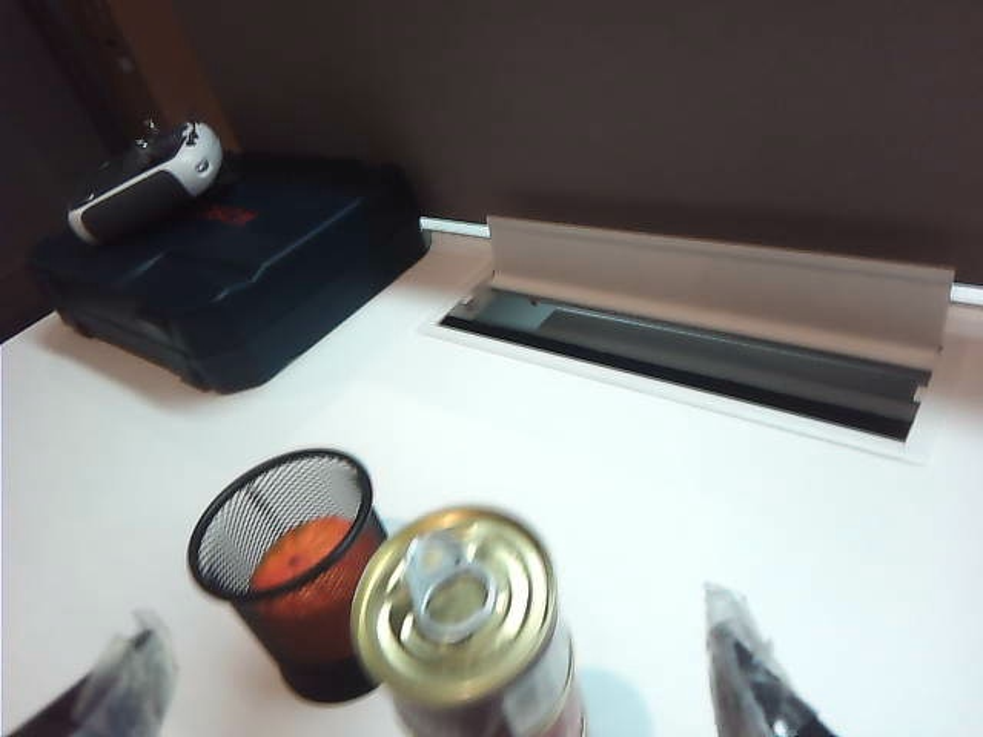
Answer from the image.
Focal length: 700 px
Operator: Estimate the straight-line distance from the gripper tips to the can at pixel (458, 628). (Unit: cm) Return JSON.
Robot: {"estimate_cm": 8.4}
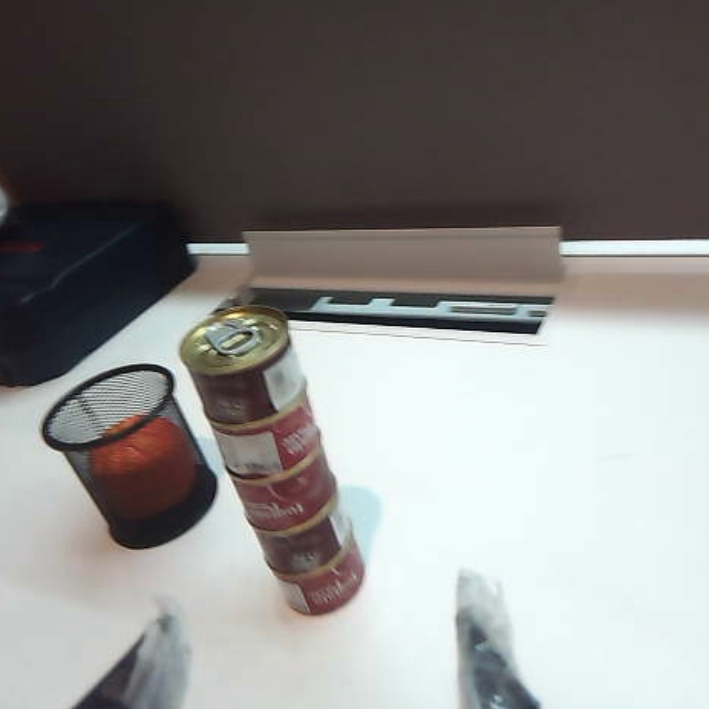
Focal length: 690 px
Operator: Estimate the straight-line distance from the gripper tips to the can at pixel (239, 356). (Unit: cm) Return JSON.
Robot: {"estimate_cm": 24.2}
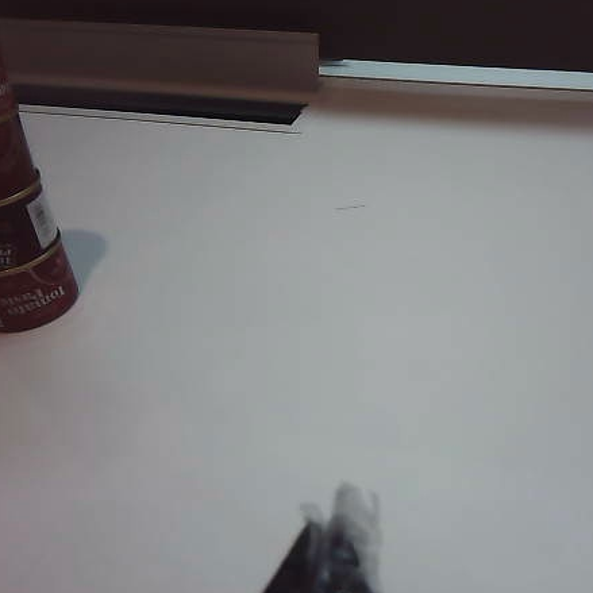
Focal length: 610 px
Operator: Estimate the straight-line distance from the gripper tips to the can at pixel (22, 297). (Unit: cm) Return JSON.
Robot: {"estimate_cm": 28.1}
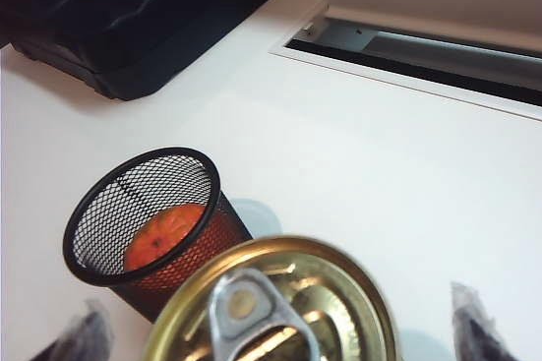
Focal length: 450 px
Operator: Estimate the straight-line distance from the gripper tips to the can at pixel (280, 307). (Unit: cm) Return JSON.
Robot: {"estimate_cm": 0.3}
